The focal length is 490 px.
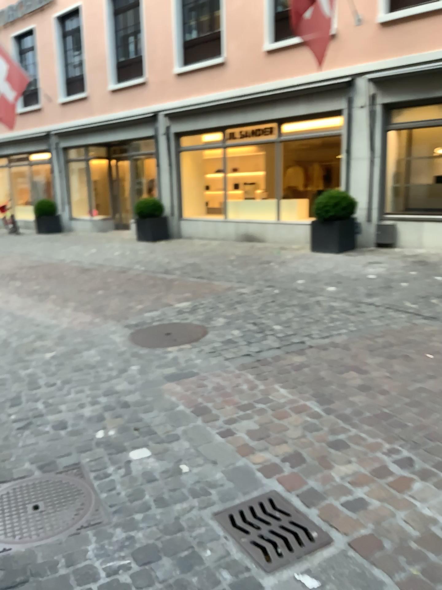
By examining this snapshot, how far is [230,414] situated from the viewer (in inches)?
112

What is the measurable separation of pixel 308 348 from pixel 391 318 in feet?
3.71

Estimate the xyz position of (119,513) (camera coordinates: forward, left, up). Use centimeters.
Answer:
(200, 41, -91)

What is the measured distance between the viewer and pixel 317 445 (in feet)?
8.06

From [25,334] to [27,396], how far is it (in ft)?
5.48

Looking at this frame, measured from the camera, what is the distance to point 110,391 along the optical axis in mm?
3229

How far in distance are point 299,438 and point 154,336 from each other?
2.17 metres

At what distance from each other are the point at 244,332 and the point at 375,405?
1755 mm

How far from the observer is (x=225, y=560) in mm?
1729

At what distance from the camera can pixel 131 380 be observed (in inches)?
135

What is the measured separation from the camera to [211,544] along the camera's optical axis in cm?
181

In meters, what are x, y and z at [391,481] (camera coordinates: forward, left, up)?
(2.12, -0.73, -0.82)

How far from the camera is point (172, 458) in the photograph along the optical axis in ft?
7.90

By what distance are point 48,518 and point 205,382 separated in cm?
148

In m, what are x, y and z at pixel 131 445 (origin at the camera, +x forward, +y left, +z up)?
(2.54, 0.46, -0.80)

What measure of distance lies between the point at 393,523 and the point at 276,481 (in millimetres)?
522

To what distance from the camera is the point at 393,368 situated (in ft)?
11.0

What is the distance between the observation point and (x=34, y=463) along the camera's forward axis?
2.40m
